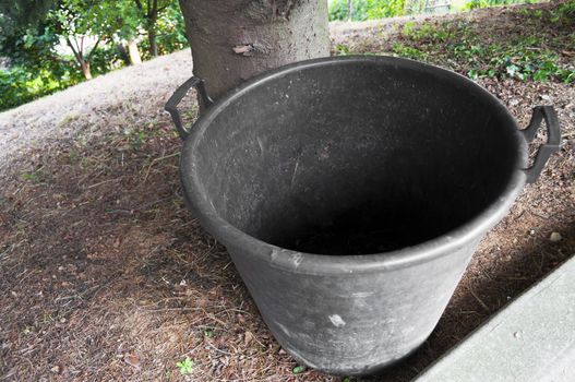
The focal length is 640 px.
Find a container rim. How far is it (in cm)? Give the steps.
Location: (344, 262)
Edge pixels: (183, 190), (524, 183)
Size in the image = √((524 − 183)² + (190 − 183)²) = 341 px
Physical size ≈ 45.7 cm
Distance from the camera = focal length × physical size ÷ size in the image = 640 × 45.7 ÷ 341 = 85.8 cm
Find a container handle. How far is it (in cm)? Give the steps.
Location: (550, 139)
Edge pixels: (532, 182), (548, 106)
Size in the image = √((548 − 532)² + (182 − 106)²) = 78 px
Physical size ≈ 11.3 cm
Distance from the camera = focal length × physical size ÷ size in the image = 640 × 11.3 ÷ 78 = 92.7 cm
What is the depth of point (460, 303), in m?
1.24
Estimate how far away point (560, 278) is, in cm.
117.7
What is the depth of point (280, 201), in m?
1.31
